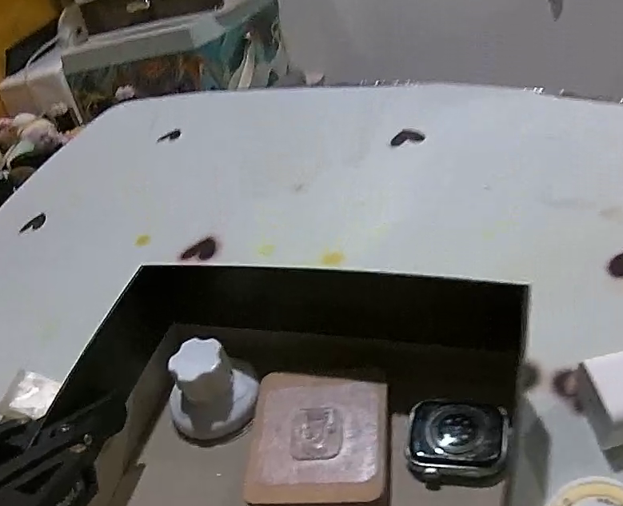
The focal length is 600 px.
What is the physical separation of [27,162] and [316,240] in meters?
0.801

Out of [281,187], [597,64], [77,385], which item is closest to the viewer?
[77,385]

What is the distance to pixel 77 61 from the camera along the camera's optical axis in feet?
3.550

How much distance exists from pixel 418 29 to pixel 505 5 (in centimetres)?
17.9

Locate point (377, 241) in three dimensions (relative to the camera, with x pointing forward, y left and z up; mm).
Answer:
(397, -43, 8)

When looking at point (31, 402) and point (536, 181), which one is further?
point (536, 181)

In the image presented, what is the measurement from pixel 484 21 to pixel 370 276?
0.959 meters

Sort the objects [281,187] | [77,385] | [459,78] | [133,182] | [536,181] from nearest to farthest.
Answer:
[77,385] → [536,181] → [281,187] → [133,182] → [459,78]

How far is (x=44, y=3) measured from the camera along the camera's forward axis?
125.0cm

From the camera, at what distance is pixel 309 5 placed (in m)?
1.171

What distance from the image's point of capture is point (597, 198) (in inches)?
15.38

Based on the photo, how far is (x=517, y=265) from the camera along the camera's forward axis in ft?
1.156

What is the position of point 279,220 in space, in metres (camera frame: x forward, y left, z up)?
(0.439, 0.023, 0.024)

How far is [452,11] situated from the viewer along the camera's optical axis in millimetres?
1066

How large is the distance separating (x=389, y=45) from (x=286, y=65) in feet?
0.744

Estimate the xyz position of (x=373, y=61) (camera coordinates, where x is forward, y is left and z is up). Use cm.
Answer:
(119.4, -12.0, 40.4)

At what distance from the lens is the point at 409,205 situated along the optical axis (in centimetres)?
42.1

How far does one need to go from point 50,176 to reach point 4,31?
0.811m

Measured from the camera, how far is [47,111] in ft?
3.765

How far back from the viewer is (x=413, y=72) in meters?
1.175

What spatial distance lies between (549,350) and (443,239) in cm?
11.4

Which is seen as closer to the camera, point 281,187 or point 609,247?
point 609,247

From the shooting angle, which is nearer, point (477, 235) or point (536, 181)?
point (477, 235)
